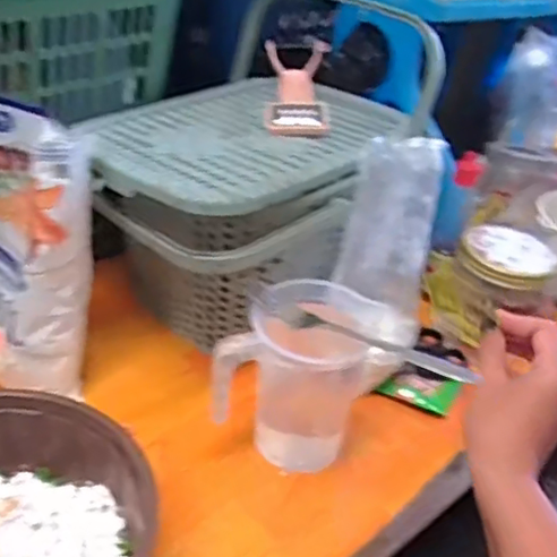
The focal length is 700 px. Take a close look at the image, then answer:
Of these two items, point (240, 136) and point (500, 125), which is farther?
point (500, 125)

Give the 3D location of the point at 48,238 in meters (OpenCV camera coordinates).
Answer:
(-0.170, -0.030, 0.511)

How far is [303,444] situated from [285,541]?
72 millimetres

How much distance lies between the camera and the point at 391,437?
22.94 inches

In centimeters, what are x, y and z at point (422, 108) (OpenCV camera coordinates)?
(13.7, -16.2, 65.9)

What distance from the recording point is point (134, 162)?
57.0 centimetres

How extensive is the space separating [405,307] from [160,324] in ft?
0.805

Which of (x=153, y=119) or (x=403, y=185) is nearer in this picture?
(x=403, y=185)

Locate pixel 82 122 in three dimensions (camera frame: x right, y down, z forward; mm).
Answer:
(-180, -142, 630)

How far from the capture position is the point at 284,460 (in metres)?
0.550

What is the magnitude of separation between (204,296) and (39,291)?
0.149m

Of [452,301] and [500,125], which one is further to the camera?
[500,125]

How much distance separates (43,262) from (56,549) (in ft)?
0.673

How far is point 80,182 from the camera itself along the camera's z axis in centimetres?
51.8

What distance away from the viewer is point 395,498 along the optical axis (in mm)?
539

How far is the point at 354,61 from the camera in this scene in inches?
30.62

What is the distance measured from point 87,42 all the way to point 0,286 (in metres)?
0.224

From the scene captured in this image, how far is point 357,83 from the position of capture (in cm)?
77.0

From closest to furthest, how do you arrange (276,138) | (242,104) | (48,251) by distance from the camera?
(48,251), (276,138), (242,104)

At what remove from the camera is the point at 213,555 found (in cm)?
47.6

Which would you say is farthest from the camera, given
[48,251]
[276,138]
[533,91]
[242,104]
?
[533,91]

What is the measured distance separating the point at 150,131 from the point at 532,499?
17.27 inches

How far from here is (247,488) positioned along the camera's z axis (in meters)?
0.549
